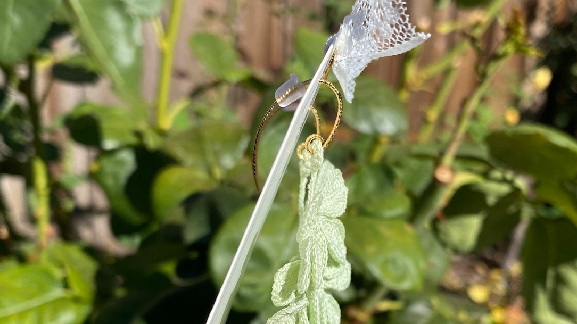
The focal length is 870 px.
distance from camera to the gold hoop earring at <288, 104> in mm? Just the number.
185

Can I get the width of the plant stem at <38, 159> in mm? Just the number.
5

